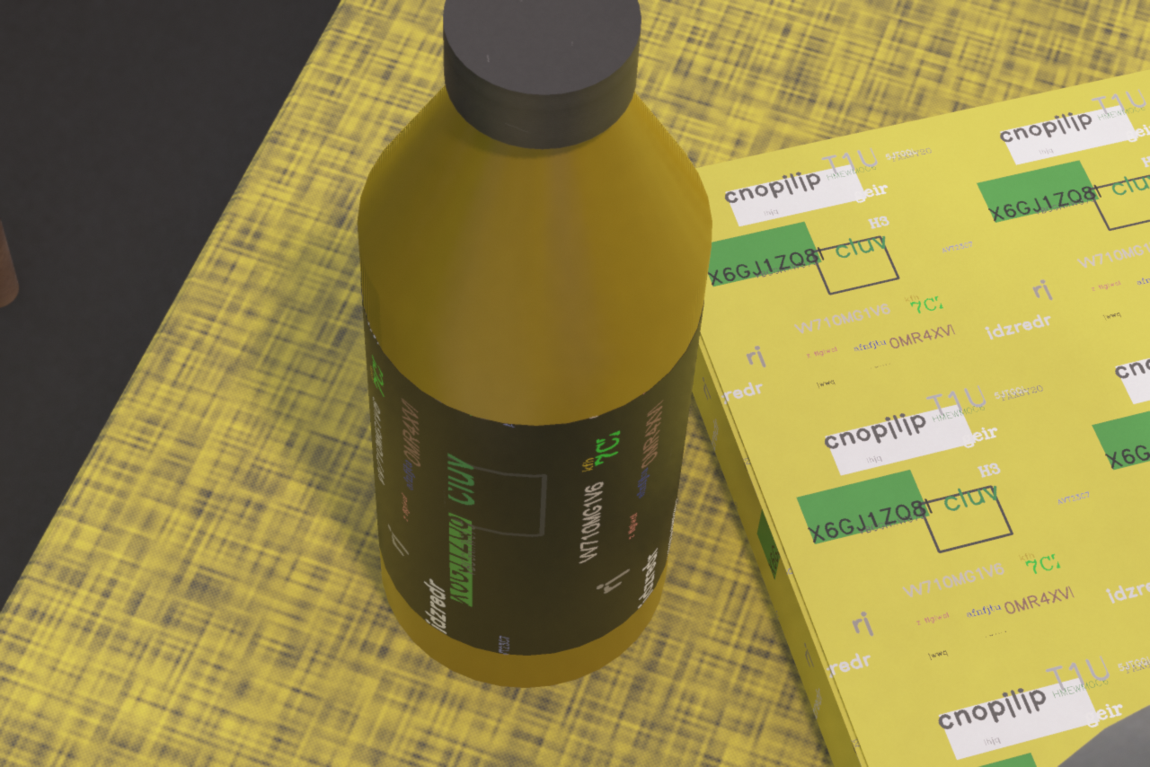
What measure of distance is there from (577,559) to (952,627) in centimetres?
8.2

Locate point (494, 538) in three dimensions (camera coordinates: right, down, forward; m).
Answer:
(-0.015, 0.028, 0.445)

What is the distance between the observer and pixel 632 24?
14.54 inches

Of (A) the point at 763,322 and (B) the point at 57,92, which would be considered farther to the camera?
(B) the point at 57,92

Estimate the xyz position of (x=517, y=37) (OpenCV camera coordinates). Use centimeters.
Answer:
(-0.9, -5.2, 36.7)

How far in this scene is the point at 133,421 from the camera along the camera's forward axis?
528mm

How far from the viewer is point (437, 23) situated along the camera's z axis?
0.591m

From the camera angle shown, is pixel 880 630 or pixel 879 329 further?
pixel 879 329

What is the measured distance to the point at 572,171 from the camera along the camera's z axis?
0.380 meters

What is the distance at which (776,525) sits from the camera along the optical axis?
496 mm

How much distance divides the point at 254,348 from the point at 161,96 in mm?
1060

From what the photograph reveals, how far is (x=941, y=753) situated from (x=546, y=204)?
0.153 meters

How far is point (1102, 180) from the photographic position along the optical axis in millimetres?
547

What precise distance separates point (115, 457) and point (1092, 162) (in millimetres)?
225

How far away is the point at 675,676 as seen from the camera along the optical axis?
500mm

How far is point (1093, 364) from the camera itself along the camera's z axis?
52.0cm

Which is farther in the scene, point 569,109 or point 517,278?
point 517,278
